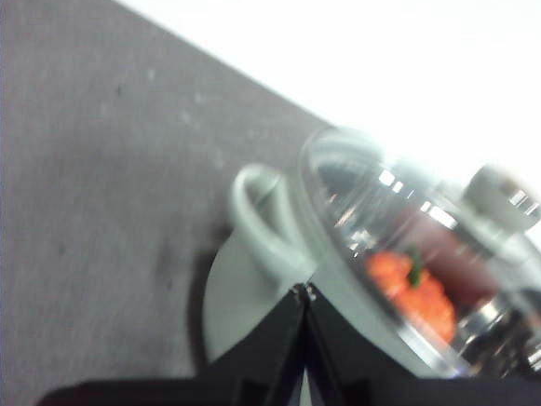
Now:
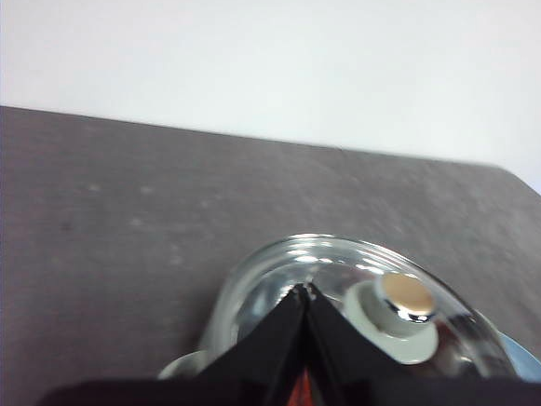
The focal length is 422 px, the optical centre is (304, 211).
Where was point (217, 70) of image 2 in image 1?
[295, 25]
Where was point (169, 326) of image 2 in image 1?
[202, 209]
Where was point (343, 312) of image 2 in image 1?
[440, 190]
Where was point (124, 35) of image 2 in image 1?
out of view
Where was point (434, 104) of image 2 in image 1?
[479, 137]
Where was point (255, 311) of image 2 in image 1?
[323, 191]
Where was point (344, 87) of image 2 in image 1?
[404, 88]
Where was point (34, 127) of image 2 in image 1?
[107, 8]
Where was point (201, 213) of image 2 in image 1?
[247, 139]
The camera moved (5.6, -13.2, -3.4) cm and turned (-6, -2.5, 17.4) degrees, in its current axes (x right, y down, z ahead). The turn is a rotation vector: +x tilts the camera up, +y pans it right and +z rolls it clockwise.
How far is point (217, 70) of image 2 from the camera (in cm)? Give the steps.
Match in image 1: (295, 25)
Lens distortion: small
Corrected for the turn = (295, 25) rotated by (6, 2.5, -17.4) degrees = (248, -20)
Parallax in y = -20 - 70 = -90 px
Pixels from centre = -20 - 211 = -231 px
Depth = (focal length * move down - pixels from centre * move ahead) / parallax = (422 * (-13.2) - (-231) * (-3.4)) / (-90) = (-5570.4 - 785.4) / (-90) = -6355.8 / (-90) = 70.6 cm
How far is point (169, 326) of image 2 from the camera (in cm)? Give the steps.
Match in image 1: (202, 209)
Lens distortion: small
Corrected for the turn = (202, 209) rotated by (6, 2.5, -17.4) degrees = (218, 193)
Parallax in y = 193 - 326 = -133 px
Pixels from centre = 193 - 211 = -18 px
Depth = (focal length * move down - pixels from centre * move ahead) / parallax = (422 * (-13.2) - (-18) * (-3.4)) / (-133) = (-5570.4 - 61.2) / (-133) = -5631.6 / (-133) = 42.3 cm
